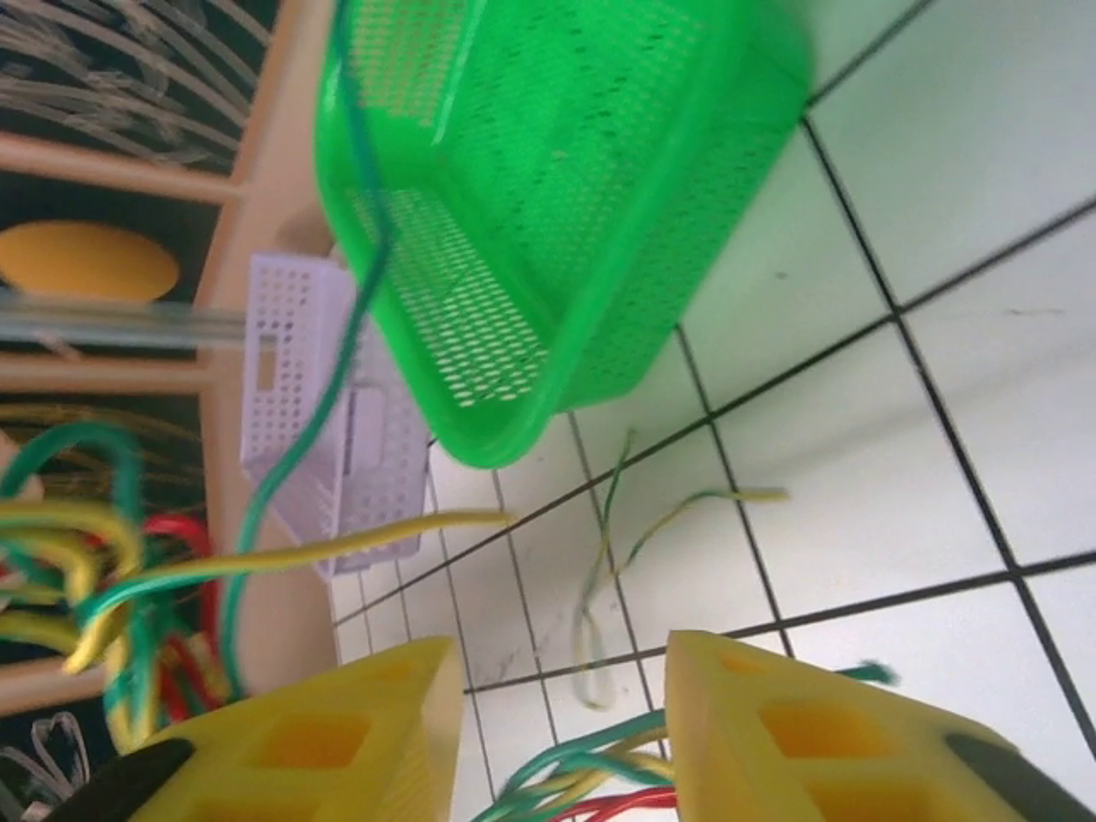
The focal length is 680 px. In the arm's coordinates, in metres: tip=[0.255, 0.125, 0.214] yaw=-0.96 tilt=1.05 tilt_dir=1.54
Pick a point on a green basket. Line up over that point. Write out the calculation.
Green basket: at (572, 149)
Where the gripper would land: (1091, 547)
Gap right in the image ≈ -0.238 m
Gap up in the image ≈ 0.223 m
Image right, in the arm's axes = (cos(yaw), sin(yaw)) = (cos(-0.96), sin(-0.96)) = (0.574, -0.819)
Image up, in the arm's axes = (-sin(yaw), cos(yaw)) = (0.819, 0.574)
Move = gap right · image right + gap up · image up = -0.238 · (0.574, -0.819) + 0.223 · (0.819, 0.574) = (0.046, 0.323) m
Target = tip + move = (0.255, 0.125) + (0.046, 0.323) = (0.301, 0.448) m
Length of the move = √(0.046² + 0.323²) = 0.326 m
Lined up already (within 0.02 m)? 0.326 ≥ 0.02, so no
